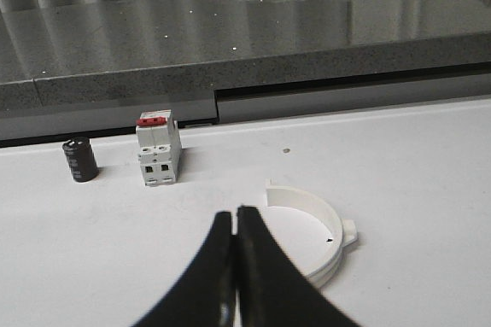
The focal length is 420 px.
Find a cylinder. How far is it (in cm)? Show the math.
Location: (77, 148)
Endpoints: (74, 138), (88, 180)
Apparent span = √((88 − 74)² + (180 − 138)²) = 44 px
Physical span ≈ 5.1 cm
Depth = focal length × physical span ÷ apparent span = 420 × 5.1 ÷ 44 = 48.7 cm
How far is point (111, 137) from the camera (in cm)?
59.9
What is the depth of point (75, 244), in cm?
40.4
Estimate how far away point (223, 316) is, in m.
0.068
